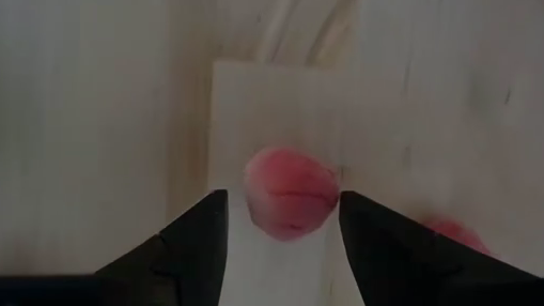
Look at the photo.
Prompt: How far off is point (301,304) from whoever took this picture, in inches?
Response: about 5.4 in

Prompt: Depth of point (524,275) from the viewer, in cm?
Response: about 6.1 cm

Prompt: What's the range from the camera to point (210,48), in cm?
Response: about 11.4 cm

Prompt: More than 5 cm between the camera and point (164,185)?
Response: yes

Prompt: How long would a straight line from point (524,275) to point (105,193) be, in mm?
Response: about 118 mm

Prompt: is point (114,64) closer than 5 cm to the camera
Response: no

